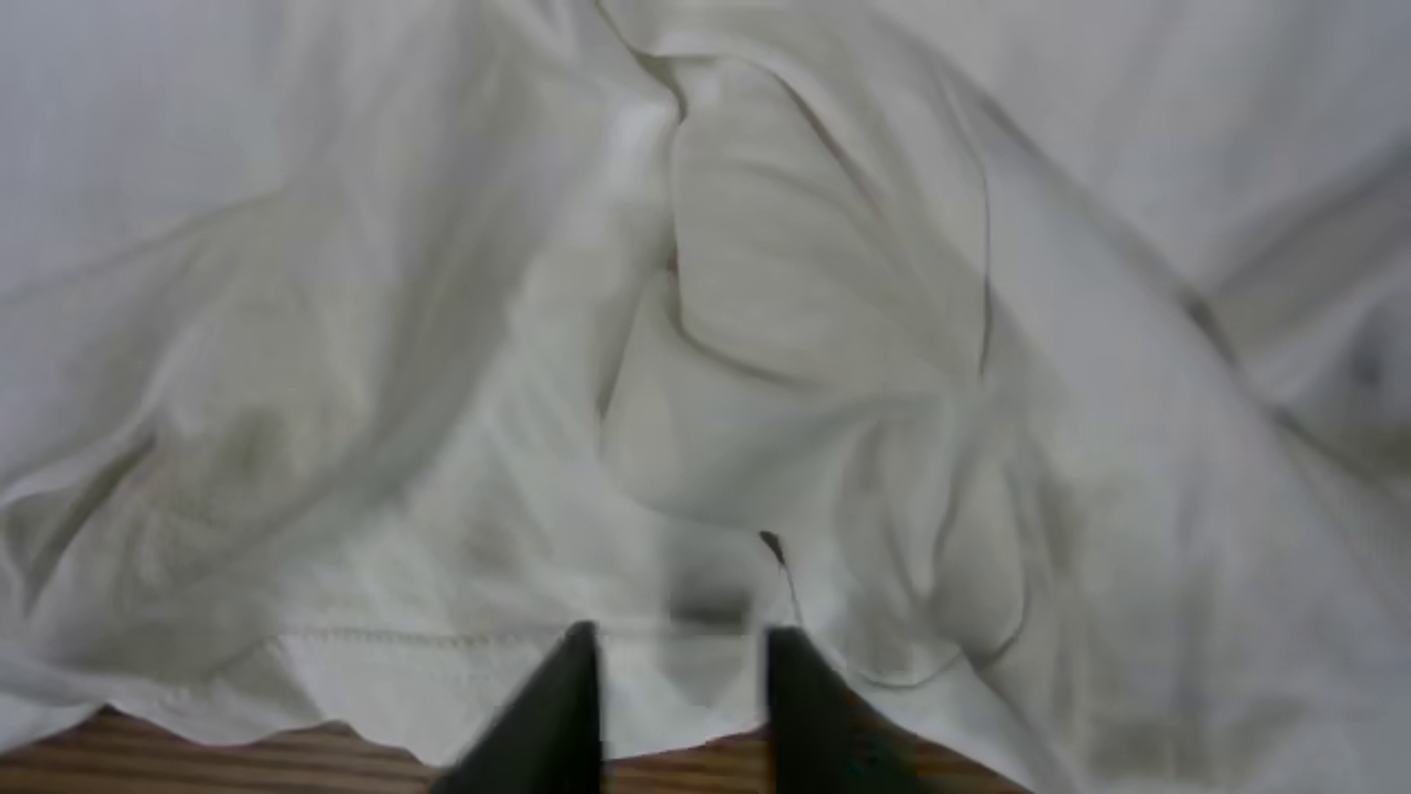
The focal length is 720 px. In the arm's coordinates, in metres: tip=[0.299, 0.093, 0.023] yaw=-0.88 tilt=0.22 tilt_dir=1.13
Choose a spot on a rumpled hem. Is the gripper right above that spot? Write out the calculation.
Rumpled hem: at (442, 660)
Going straight down, the gripper lands at: (714, 557)
Offset right in the picture ≈ -0.052 m
Offset up in the picture ≈ -0.025 m
Picture right, in the arm's axes = (cos(yaw), sin(yaw)) = (cos(-0.88), sin(-0.88)) = (0.637, -0.771)
Picture up, in the arm's axes = (-sin(yaw), cos(yaw)) = (0.771, 0.637)
Move = offset right × picture right + offset up × picture up = -0.052 × (0.637, -0.771) + (-0.025) × (0.771, 0.637) = (-0.052, 0.024) m
Target = tip + move = (0.299, 0.093) + (-0.052, 0.024) = (0.247, 0.117) m
Length of the move = √((-0.052)² + 0.024²) = 0.057 m
Lined up (within 0.02 m)? 0.057 ≥ 0.02, so no
